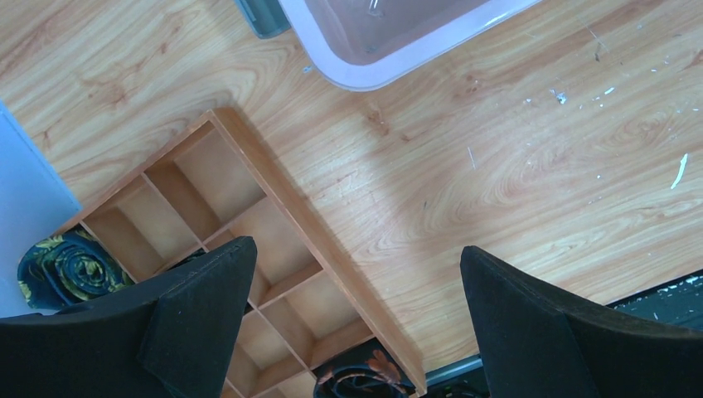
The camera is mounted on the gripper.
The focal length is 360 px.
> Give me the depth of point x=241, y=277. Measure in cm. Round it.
Looks like 13 centimeters.
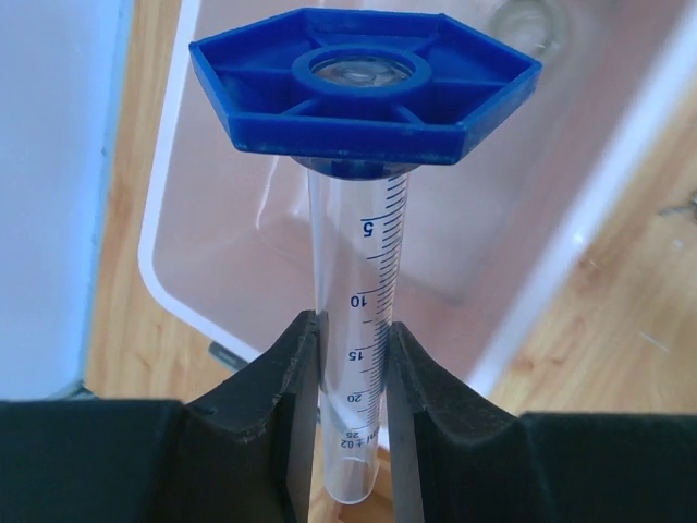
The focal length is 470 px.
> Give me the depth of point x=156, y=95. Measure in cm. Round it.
Looks like 43 centimeters.
